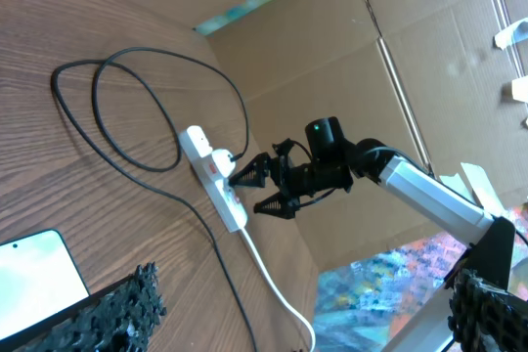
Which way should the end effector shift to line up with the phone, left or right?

Left.

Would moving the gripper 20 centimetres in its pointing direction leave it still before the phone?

No.

